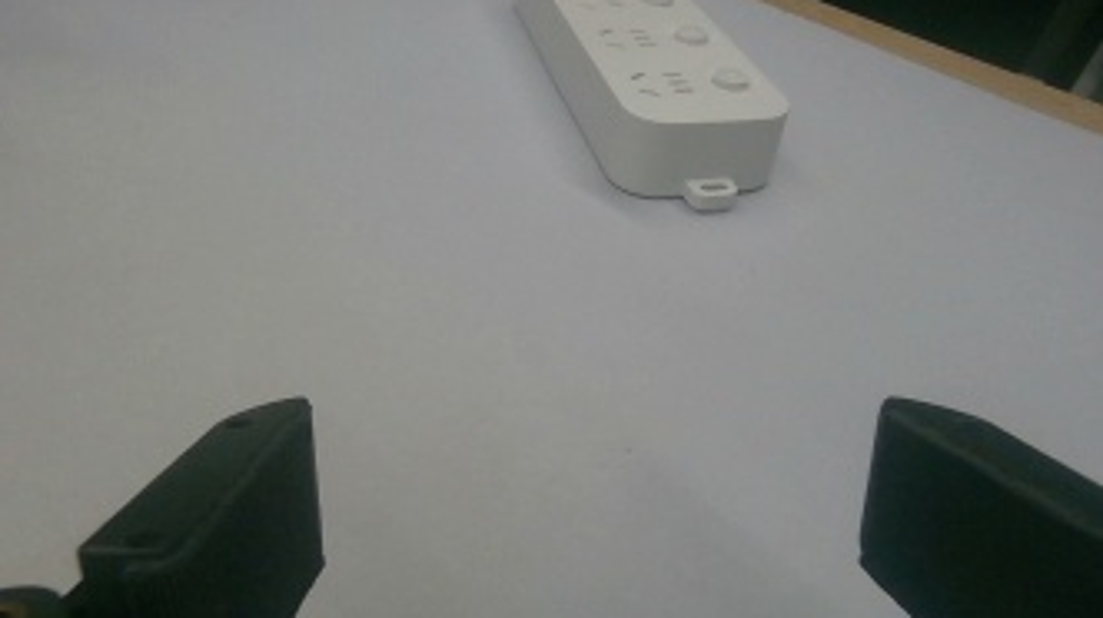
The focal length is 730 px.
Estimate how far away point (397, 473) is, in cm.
18.2
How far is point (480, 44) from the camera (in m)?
0.359
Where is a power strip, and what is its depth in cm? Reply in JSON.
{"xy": [676, 104], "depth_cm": 26.2}
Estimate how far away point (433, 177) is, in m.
0.275
